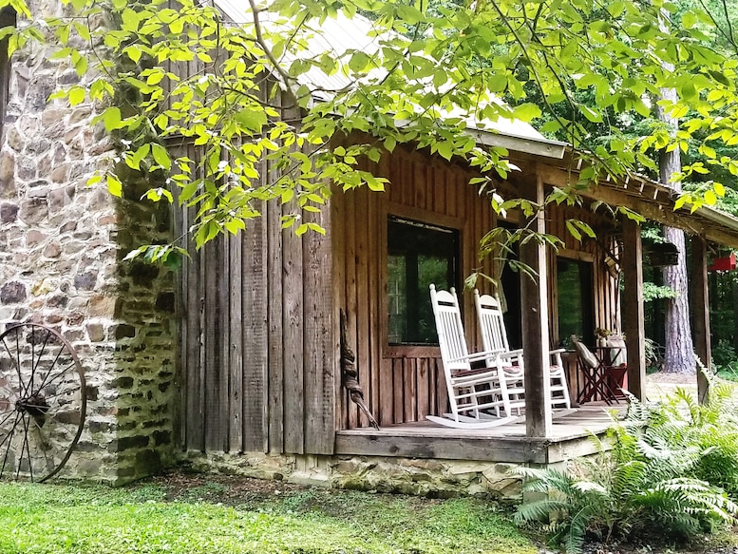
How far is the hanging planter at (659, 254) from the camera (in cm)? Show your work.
Edge pixels: (643, 252), (680, 252)
True size ≈ 38.8 cm
Size in pixels = 680 − 643 = 37 px
Focal length ≈ 860 px
Depth = focal length × true size / size in pixels = 860 × 38.8 / 37 = 901.8 cm
